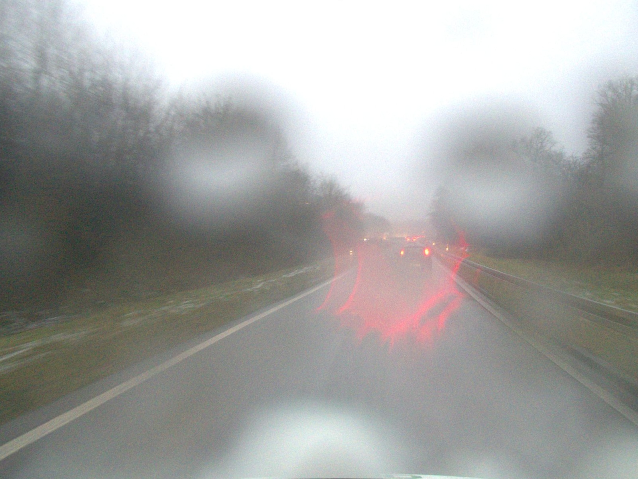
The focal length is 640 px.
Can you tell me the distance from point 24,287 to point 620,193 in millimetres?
23836

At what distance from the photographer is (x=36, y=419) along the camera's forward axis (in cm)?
579

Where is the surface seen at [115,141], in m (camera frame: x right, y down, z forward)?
(-6.64, -3.05, 21.25)

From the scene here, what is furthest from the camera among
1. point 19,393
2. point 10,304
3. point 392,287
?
point 392,287

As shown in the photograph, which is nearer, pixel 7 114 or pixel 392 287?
pixel 7 114

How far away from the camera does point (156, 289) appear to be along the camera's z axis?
953 inches

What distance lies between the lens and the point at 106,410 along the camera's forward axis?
619 cm

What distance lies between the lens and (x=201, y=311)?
1484 centimetres

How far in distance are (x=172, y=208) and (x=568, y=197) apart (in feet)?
125

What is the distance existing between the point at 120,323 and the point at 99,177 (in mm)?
10734

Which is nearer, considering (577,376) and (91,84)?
(577,376)

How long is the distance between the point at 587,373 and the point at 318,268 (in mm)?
28098

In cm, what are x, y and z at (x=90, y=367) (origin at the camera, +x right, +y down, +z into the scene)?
(-283, 151, 808)

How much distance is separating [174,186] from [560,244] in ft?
98.1

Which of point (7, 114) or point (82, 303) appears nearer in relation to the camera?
point (7, 114)

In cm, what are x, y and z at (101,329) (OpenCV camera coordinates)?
(-382, 151, 1149)

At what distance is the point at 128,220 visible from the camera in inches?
954

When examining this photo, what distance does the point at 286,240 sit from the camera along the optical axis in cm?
4956

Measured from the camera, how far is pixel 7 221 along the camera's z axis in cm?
1636

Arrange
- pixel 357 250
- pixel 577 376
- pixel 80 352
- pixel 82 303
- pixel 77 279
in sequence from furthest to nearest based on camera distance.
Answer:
pixel 357 250 > pixel 77 279 > pixel 82 303 > pixel 80 352 > pixel 577 376

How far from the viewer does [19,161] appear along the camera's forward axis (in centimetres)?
1642

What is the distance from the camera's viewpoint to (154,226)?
26.8 meters

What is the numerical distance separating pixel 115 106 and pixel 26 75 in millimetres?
5156
